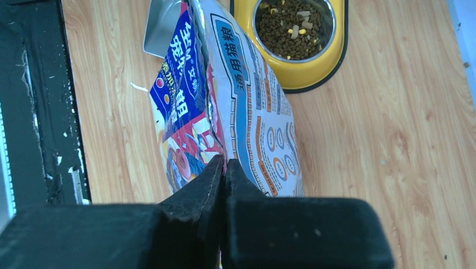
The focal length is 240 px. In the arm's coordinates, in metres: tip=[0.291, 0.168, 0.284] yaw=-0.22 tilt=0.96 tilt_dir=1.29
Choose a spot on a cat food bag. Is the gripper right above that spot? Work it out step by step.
Cat food bag: pixel (222, 106)
Where the gripper would land: (220, 156)
Offset right in the picture: about -0.002 m
Offset up in the picture: about 0.036 m
Picture right, in the arm's axes = (cos(yaw), sin(yaw)) = (cos(-0.22), sin(-0.22)) = (0.976, -0.218)
Picture up, in the arm's axes = (-sin(yaw), cos(yaw)) = (0.218, 0.976)
Move = offset right * picture right + offset up * picture up = -0.002 * (0.976, -0.218) + 0.036 * (0.218, 0.976) = (0.006, 0.036) m
New position = tip + move = (0.291, 0.168) + (0.006, 0.036) = (0.297, 0.204) m
Distance to move = sqrt(0.006^2 + 0.036^2) = 0.036 m
Lined up (within 0.02 m)? 0.036 >= 0.02, so no
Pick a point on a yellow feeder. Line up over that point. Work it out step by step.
Yellow feeder: pixel (303, 74)
Where the gripper would land: (220, 156)
Offset right in the picture: about 0.136 m
Offset up in the picture: about 0.138 m
Picture right, in the arm's axes = (cos(yaw), sin(yaw)) = (cos(-0.22), sin(-0.22)) = (0.976, -0.218)
Picture up, in the arm's axes = (-sin(yaw), cos(yaw)) = (0.218, 0.976)
Move = offset right * picture right + offset up * picture up = 0.136 * (0.976, -0.218) + 0.138 * (0.218, 0.976) = (0.163, 0.105) m
New position = tip + move = (0.291, 0.168) + (0.163, 0.105) = (0.454, 0.273) m
Distance to move = sqrt(0.163^2 + 0.105^2) = 0.194 m
Lined up to begin with (within 0.02 m)? 0.194 >= 0.02, so no
